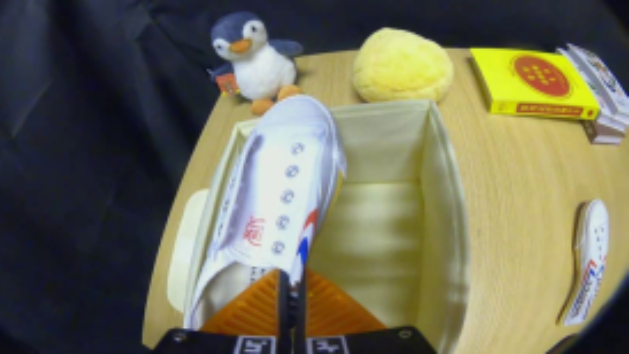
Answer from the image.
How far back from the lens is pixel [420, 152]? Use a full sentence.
The camera sees pixel [420, 152] at a depth of 24.9cm.
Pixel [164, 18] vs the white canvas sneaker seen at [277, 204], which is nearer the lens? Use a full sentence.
The nearer to the camera, of pixel [164, 18] and the white canvas sneaker seen at [277, 204], is the white canvas sneaker seen at [277, 204].
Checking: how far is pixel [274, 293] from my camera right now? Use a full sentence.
The photo places pixel [274, 293] at a depth of 11.1cm.
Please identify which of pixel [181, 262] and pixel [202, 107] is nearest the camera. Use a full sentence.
Of pixel [181, 262] and pixel [202, 107], nearest the camera position is pixel [181, 262].
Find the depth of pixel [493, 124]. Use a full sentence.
Pixel [493, 124] is at a depth of 34.3cm.
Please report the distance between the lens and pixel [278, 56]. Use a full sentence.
The range from the camera to pixel [278, 56] is 40.8cm.
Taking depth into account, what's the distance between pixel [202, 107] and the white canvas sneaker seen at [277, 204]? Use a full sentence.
The actual distance between pixel [202, 107] and the white canvas sneaker seen at [277, 204] is close to 82.9cm.
